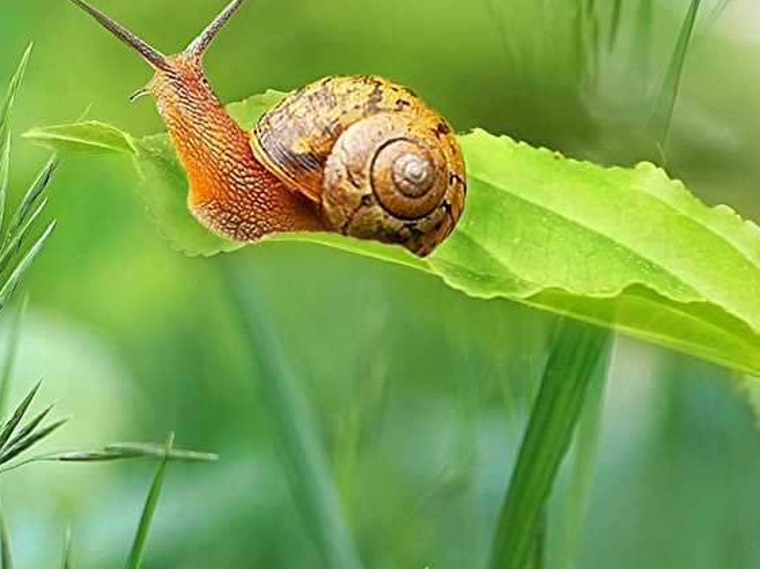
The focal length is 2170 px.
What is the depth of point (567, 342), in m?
0.16
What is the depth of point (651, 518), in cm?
23.8
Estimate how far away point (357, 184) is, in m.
0.20
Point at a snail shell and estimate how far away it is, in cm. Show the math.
Location: (367, 158)
Opposite edges: (269, 110), (461, 210)
Apparent size = sqrt((461 - 269)^2 + (210 - 110)^2) = 216 px
Actual size ≈ 2.0 cm
Depth = focal length * actual size / apparent size = 2170 * 2.0 / 216 = 20.1 cm
